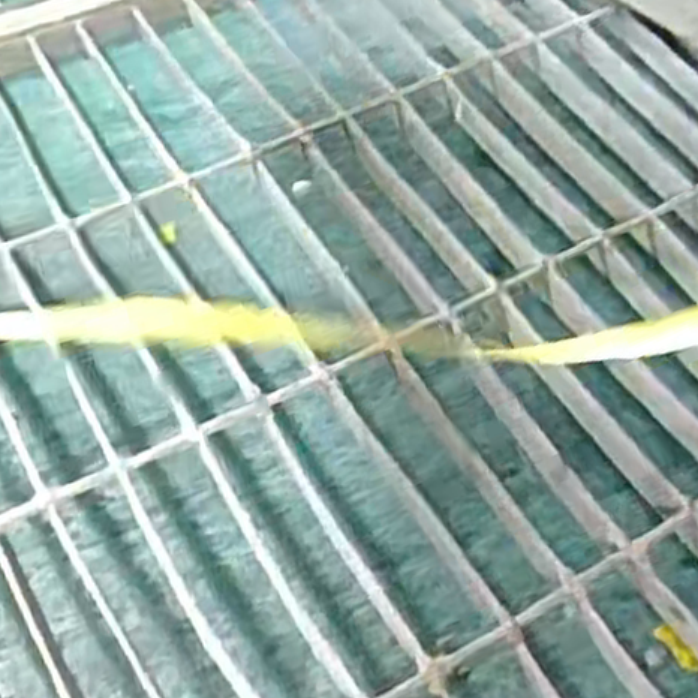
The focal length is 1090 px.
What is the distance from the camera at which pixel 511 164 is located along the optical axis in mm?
767

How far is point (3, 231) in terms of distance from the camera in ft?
2.35

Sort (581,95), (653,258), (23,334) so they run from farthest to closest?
(581,95) → (653,258) → (23,334)

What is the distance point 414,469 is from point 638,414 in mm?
150

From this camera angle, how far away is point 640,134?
79.6 centimetres

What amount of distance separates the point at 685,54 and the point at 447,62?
0.19 meters

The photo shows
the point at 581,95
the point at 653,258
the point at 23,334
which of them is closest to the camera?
the point at 23,334

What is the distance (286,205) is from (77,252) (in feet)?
0.47

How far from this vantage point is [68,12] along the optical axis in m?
0.81

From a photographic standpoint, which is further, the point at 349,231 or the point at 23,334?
the point at 349,231

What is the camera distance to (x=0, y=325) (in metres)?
0.67

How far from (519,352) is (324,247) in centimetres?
15.2

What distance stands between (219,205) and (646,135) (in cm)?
31.7

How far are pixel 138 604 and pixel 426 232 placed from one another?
0.988 feet

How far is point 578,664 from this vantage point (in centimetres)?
63.3

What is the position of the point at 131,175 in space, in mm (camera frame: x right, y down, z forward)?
(-152, -121, 757)

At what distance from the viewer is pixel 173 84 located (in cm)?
79.6

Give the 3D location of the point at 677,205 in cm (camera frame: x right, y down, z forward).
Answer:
(23.0, -10.0, 75.5)

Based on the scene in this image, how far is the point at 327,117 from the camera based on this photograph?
0.77 meters

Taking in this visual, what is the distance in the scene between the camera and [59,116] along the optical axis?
0.77 m

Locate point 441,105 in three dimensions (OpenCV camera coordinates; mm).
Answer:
(68, -179, 793)

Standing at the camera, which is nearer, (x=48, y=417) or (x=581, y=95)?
(x=48, y=417)
